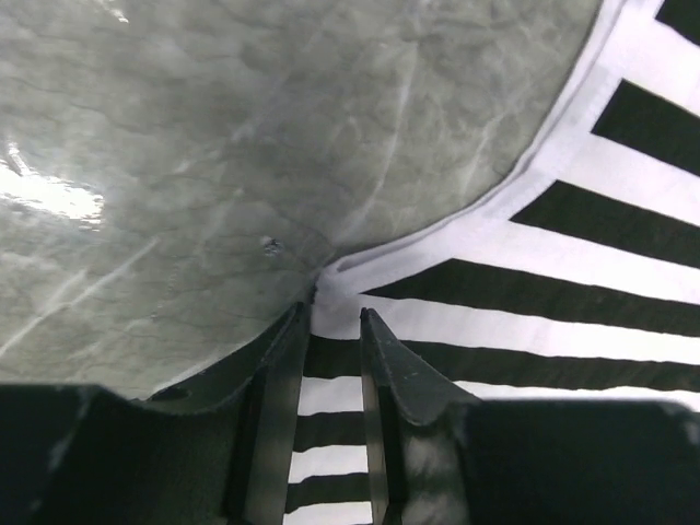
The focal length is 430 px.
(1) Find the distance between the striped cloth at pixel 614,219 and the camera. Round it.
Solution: About 18 cm.
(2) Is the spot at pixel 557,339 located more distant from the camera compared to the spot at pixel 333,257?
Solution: Yep.
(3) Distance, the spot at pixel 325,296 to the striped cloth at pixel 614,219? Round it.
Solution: About 13 cm.
